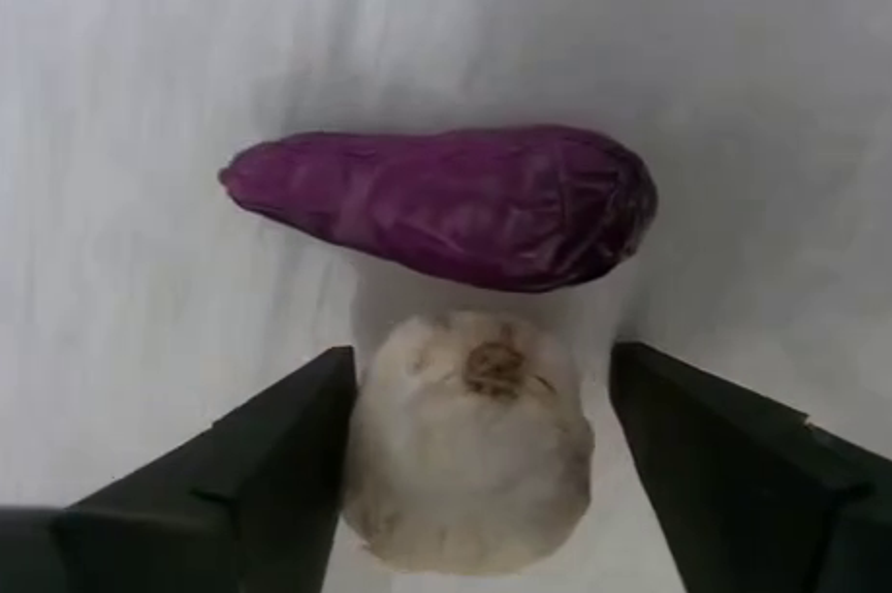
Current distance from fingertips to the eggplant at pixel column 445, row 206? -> about 4.3 cm
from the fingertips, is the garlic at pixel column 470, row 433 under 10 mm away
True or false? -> false
